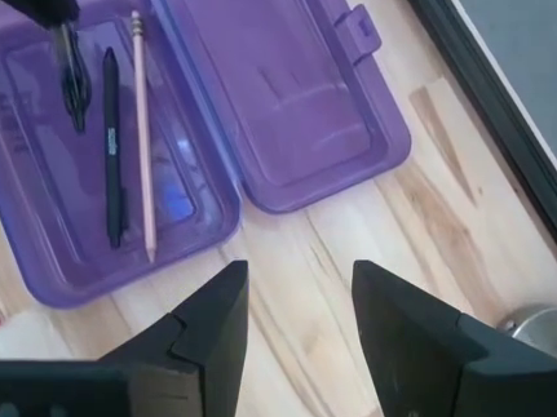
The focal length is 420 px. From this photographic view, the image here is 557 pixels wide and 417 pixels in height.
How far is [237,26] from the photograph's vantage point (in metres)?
0.327

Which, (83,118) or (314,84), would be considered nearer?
(83,118)

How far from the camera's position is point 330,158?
324 millimetres

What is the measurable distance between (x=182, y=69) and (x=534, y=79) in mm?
1495

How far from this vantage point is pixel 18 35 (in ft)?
0.945

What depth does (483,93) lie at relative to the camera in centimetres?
34.8

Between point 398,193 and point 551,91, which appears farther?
point 551,91

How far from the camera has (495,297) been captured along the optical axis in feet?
1.105

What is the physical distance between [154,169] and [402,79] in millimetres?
214

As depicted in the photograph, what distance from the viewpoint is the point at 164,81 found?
1.003 ft

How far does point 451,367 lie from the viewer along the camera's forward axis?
0.062 m

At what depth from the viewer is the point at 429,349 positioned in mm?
68

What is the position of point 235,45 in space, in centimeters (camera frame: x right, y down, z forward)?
(-3.4, -12.7, 32.4)

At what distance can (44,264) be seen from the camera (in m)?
0.261

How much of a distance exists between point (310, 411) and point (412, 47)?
11.80 inches

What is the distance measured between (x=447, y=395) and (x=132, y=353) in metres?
0.047

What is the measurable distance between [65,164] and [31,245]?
0.061 metres

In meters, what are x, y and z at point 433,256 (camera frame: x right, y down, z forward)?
(0.120, 0.037, 0.332)

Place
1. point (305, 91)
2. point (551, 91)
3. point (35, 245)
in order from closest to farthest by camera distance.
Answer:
point (35, 245)
point (305, 91)
point (551, 91)

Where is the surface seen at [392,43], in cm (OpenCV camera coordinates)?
(9.5, -13.9, 35.3)

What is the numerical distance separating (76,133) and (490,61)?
33.7 centimetres

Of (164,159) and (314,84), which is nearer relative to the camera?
(164,159)

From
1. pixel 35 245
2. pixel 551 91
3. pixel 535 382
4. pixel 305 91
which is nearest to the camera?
pixel 535 382
